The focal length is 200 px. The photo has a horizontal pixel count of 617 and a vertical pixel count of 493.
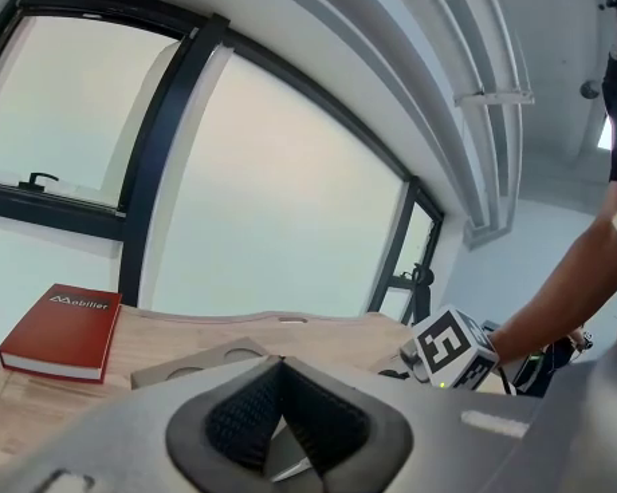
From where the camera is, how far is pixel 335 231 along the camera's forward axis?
1245 mm

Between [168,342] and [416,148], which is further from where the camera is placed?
[416,148]

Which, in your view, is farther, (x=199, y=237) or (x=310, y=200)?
(x=310, y=200)

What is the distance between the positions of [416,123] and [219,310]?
140.3 centimetres

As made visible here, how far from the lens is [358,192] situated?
1.304m

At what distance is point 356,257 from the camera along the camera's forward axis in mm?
1430

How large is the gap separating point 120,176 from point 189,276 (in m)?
0.487

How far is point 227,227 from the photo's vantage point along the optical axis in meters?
0.828

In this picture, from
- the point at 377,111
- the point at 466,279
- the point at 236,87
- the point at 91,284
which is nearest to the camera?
the point at 91,284

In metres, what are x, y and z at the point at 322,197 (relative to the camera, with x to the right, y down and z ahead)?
(0.081, -0.273, 1.123)

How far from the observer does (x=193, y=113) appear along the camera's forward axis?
634mm

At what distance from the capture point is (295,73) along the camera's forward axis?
0.795m

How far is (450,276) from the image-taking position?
1.985 meters

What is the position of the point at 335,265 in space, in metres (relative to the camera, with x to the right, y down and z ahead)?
(0.179, 0.125, 1.311)

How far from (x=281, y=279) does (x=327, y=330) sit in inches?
17.48

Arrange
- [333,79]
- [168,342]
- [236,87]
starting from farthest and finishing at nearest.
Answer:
[333,79], [236,87], [168,342]

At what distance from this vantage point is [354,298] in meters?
1.542

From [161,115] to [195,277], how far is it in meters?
0.643

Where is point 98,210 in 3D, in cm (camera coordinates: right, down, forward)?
(-68.9, -13.5, 46.0)

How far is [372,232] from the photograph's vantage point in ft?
4.873

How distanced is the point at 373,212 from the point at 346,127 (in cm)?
60.3

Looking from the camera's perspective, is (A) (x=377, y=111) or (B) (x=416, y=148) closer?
(A) (x=377, y=111)

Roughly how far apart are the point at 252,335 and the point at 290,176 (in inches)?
29.87
